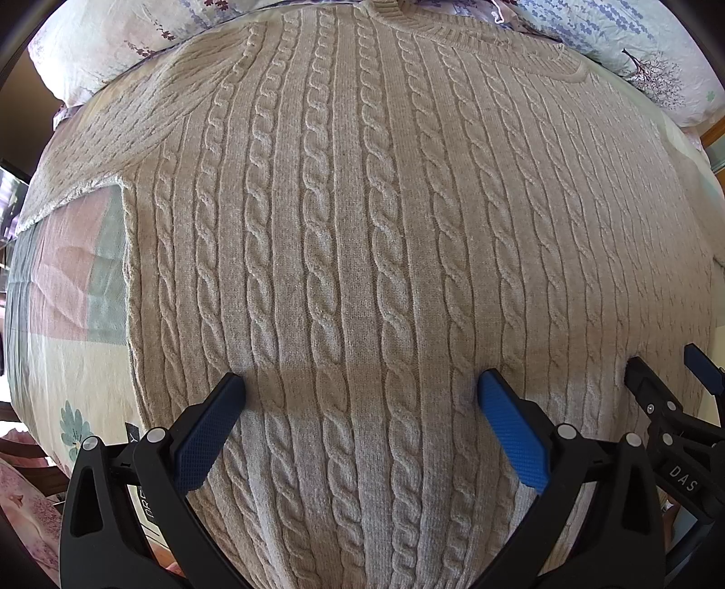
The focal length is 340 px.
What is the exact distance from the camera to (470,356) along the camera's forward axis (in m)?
0.117

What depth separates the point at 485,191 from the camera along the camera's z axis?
124 mm

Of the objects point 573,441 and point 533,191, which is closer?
point 573,441

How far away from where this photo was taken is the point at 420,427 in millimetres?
116

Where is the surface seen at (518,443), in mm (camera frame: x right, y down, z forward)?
(46, 36, 79)

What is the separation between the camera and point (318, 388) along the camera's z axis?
118 mm

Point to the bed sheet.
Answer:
(59,317)

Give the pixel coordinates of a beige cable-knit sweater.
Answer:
(362, 226)

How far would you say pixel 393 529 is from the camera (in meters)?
0.115

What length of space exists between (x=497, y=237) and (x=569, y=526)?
0.140 m

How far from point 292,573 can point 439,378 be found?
0.376 feet

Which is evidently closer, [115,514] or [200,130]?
[115,514]

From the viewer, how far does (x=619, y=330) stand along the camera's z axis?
0.379ft

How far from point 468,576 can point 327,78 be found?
0.258 metres

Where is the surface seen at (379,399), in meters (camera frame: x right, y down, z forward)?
(0.009, 0.030, 0.117)

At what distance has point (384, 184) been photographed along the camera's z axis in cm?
12.3

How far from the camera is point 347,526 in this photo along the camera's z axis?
0.379 ft

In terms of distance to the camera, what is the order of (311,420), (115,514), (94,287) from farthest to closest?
1. (94,287)
2. (311,420)
3. (115,514)

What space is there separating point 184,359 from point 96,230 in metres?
0.143
